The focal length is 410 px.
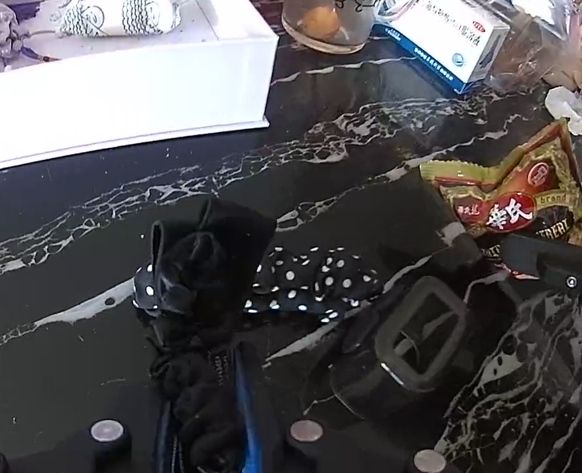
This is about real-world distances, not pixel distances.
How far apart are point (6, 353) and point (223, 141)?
15.7 centimetres

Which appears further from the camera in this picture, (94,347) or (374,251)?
(374,251)

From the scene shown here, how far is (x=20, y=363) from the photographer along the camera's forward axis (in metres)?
0.132

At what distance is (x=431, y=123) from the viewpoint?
0.284 m

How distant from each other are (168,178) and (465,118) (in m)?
0.240

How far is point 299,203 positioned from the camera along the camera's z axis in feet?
0.691

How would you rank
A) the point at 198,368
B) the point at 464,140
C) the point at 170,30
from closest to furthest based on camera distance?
the point at 198,368 → the point at 170,30 → the point at 464,140

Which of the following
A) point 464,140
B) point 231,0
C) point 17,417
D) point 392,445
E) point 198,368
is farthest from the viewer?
point 464,140

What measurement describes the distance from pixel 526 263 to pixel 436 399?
0.072 metres

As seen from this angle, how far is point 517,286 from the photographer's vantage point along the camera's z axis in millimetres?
218

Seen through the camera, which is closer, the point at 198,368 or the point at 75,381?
the point at 198,368

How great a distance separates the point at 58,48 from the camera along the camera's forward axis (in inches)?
9.34

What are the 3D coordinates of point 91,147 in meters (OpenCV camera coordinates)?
(-0.106, -0.049, 0.197)

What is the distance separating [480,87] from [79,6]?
35.1 centimetres

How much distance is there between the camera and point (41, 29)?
25.1 cm

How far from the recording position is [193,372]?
0.307 ft

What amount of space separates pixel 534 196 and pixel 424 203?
0.085 m

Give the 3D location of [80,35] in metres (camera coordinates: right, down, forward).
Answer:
(-0.151, -0.155, 0.250)

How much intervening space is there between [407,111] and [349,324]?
6.98 inches

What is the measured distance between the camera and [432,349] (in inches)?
5.28

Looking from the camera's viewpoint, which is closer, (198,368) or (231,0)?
(198,368)

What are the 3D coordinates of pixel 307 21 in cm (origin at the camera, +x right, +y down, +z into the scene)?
(1.9, -16.4, 28.4)

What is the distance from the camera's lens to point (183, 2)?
0.825ft
